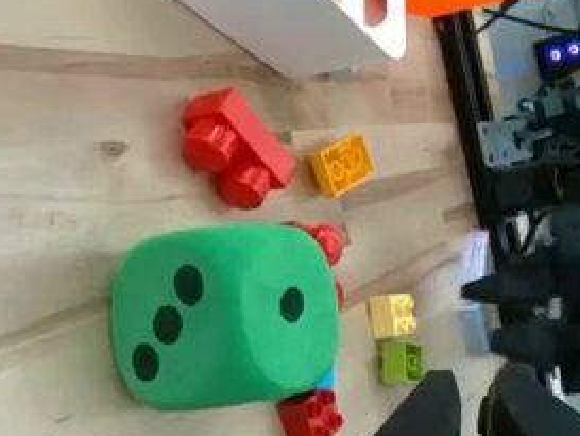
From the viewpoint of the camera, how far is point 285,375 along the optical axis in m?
0.301

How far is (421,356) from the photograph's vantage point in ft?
1.741

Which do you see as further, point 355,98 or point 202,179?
point 355,98

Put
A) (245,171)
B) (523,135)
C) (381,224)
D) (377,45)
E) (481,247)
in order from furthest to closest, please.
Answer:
1. (523,135)
2. (481,247)
3. (381,224)
4. (377,45)
5. (245,171)

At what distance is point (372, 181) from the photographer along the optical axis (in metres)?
0.566

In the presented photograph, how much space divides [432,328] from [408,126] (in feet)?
0.622

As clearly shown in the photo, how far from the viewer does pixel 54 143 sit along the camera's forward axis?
33.3 cm

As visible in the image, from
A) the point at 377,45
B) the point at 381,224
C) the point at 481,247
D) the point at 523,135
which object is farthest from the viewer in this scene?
the point at 523,135

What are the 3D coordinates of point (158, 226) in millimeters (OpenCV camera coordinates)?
(-66, 5, 371)

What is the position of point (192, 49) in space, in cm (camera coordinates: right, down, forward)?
(-5.4, -9.6, 42.1)

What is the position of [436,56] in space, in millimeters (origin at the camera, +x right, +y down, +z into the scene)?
(158, -172, 734)

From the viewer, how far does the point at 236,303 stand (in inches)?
11.44

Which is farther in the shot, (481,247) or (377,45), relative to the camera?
(481,247)

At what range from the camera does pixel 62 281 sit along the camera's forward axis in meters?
0.320

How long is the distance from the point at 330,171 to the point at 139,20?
0.153 m

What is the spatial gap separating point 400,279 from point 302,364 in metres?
0.274

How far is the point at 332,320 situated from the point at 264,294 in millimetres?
51

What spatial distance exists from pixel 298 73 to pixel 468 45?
0.362m

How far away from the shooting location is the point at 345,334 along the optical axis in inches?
19.28

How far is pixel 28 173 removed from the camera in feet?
1.047

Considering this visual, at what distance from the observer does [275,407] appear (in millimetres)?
415

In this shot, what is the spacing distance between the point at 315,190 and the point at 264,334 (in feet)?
0.694

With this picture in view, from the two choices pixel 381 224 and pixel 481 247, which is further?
pixel 481 247
